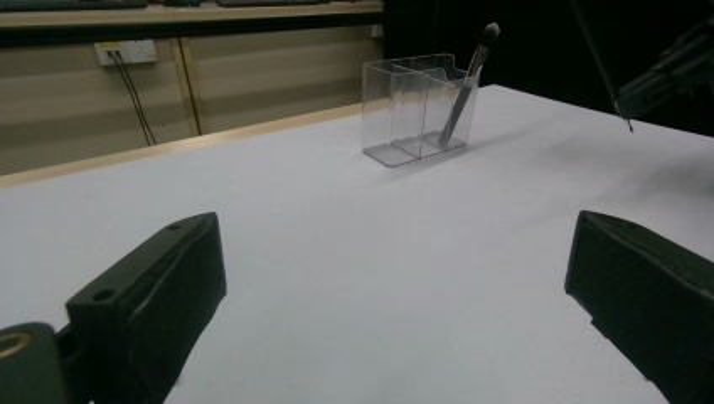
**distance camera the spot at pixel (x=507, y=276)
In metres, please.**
Approx. 0.256m.

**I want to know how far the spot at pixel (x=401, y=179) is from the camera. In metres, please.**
Approx. 0.379m.

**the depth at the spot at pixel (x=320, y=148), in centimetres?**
Approx. 44.0cm.

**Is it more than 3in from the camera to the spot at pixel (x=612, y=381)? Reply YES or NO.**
YES.

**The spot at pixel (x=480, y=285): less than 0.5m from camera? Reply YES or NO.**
YES.

